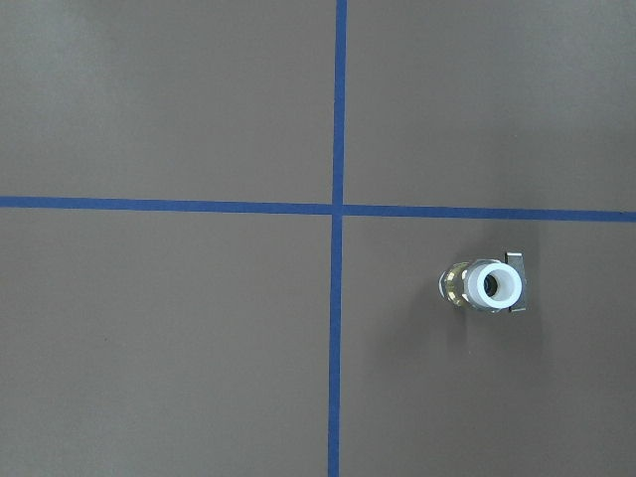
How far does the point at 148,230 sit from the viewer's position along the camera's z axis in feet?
1.39

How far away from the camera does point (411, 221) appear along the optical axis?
0.43 m

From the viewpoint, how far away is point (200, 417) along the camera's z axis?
16.33 inches

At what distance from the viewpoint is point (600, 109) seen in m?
0.44

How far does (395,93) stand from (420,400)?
285mm

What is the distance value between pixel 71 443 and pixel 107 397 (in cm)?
5.2

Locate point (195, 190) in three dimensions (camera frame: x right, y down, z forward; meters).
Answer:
(-0.113, -0.046, 0.426)

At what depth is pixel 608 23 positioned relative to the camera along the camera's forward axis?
1.453 ft

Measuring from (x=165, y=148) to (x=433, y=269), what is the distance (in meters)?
0.27

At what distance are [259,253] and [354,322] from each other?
0.11 metres

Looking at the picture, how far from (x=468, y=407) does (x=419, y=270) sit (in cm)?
13.2

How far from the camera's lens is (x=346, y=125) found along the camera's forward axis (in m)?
0.43

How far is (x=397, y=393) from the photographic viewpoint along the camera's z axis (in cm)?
41.9

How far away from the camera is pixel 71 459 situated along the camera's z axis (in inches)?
16.19

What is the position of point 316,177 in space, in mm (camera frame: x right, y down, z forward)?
(-1, -59, 429)

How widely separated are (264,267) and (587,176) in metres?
0.32

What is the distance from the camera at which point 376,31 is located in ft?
1.44

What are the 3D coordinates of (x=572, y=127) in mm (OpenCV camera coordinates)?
(241, -107, 436)
